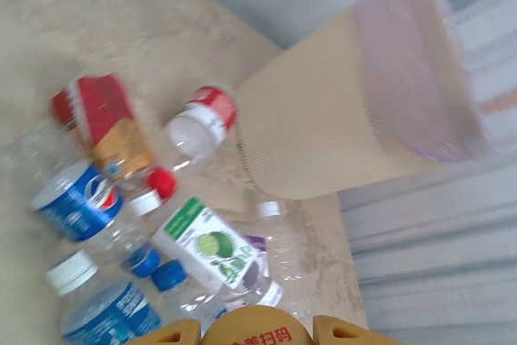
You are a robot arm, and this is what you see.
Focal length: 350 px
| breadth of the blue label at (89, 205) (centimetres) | 5.3 |
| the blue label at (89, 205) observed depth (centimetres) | 26.8 |
